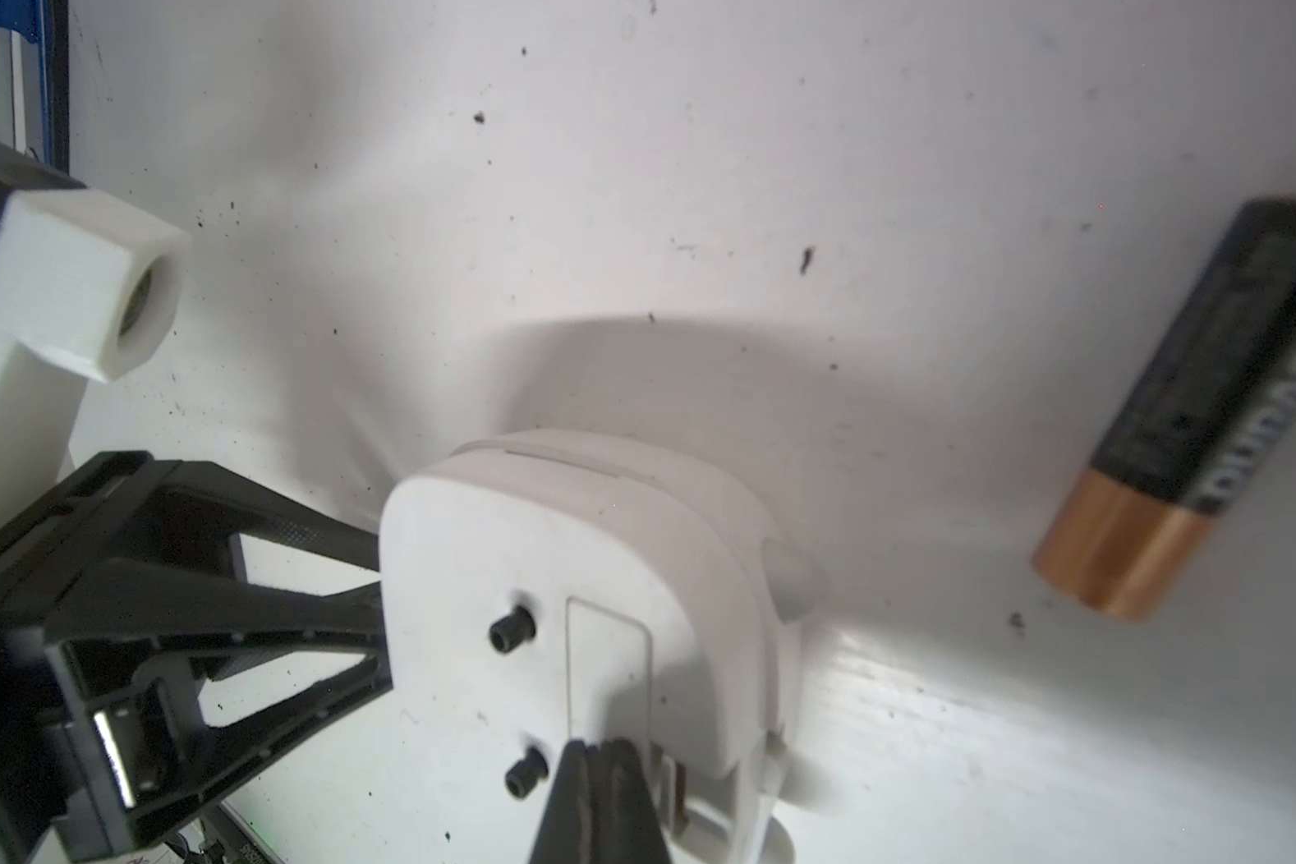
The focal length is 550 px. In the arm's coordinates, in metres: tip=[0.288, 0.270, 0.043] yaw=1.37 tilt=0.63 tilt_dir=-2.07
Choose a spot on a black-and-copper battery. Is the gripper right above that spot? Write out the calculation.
Black-and-copper battery: at (1231, 408)
Where the gripper would land: (692, 648)
Gap right in the image ≈ 0.068 m
Gap up in the image ≈ 0.064 m
Image right, in the arm's axes = (cos(yaw), sin(yaw)) = (cos(1.37), sin(1.37)) = (0.199, 0.980)
Image up, in the arm's axes = (-sin(yaw), cos(yaw)) = (-0.980, 0.199)
Move = gap right × image right + gap up × image up = 0.068 × (0.199, 0.980) + 0.064 × (-0.980, 0.199) = (-0.049, 0.079) m
Target = tip + move = (0.288, 0.270) + (-0.049, 0.079) = (0.239, 0.349) m
Length of the move = √((-0.049)² + 0.079²) = 0.093 m
Lined up (within 0.02 m)? 0.093 ≥ 0.02, so no
